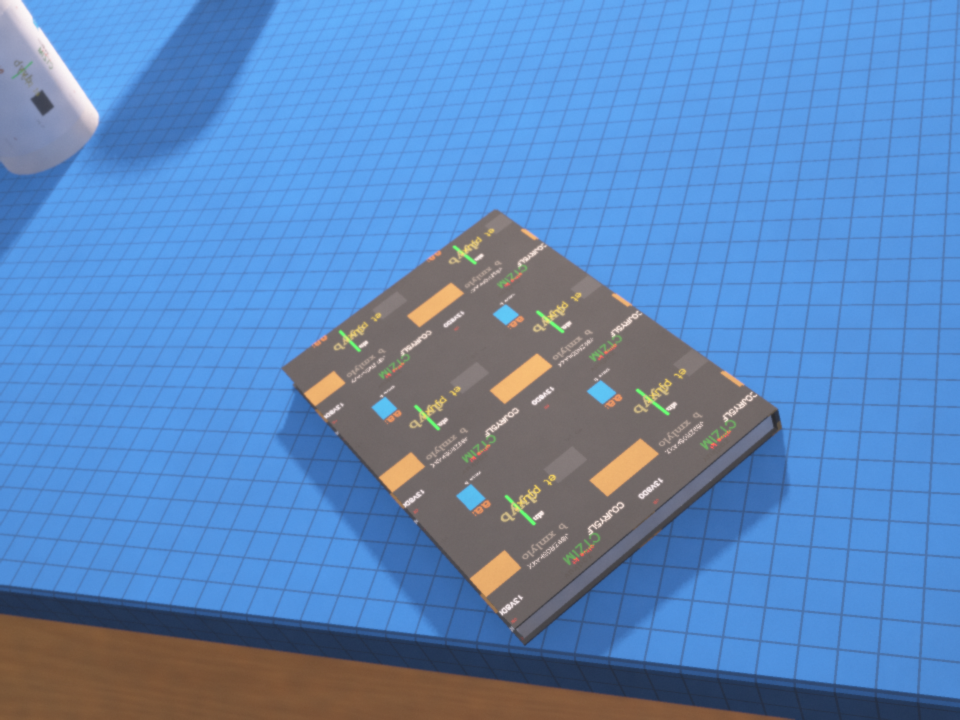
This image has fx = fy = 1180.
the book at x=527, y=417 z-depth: 47.3 cm.
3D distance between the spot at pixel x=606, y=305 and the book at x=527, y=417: 6.3 cm.
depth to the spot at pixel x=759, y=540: 41.9 cm.
